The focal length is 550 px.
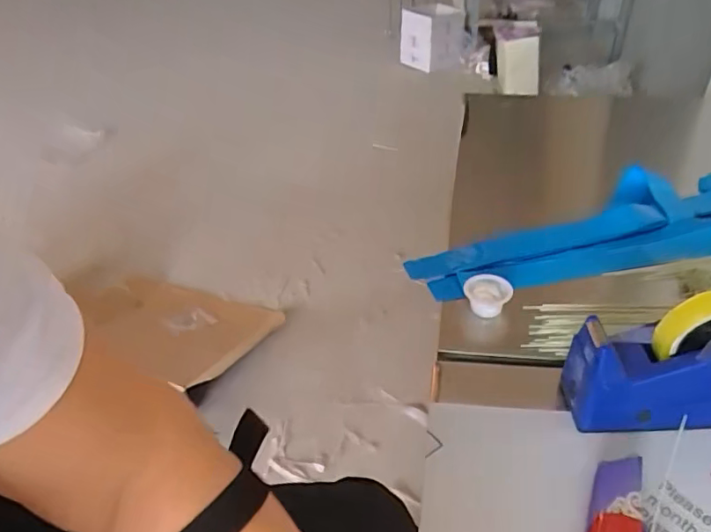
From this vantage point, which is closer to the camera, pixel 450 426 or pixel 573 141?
pixel 450 426

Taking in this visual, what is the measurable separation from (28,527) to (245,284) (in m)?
1.184

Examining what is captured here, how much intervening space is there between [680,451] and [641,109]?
0.956m

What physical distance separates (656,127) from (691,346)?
982 millimetres

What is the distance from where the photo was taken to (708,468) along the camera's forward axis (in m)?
0.438

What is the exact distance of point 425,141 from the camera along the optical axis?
1.506 m

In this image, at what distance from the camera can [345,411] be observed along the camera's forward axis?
110.4cm

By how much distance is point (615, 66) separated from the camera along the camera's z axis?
6.896ft

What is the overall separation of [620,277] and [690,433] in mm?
224

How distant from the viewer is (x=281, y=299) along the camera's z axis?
1387 mm

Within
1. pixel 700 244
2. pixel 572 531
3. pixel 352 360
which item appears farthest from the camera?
pixel 352 360

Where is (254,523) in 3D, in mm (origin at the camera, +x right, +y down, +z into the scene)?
(-51, 133, 281)

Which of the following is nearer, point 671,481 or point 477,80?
point 671,481

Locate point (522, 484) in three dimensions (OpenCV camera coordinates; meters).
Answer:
(0.168, 0.219, 0.525)

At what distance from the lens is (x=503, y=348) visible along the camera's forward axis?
570 millimetres

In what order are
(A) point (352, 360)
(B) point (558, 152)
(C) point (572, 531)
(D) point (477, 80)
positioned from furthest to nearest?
(D) point (477, 80) > (B) point (558, 152) > (A) point (352, 360) > (C) point (572, 531)

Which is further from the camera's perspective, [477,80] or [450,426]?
[477,80]

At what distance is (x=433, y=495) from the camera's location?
55.8cm

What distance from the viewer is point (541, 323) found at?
592mm

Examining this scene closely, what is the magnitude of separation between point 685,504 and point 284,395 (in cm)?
85.8

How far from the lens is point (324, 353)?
1199 mm

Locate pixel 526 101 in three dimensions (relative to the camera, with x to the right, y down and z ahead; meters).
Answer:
(0.367, -0.349, 1.146)

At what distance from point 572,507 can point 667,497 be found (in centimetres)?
10.5
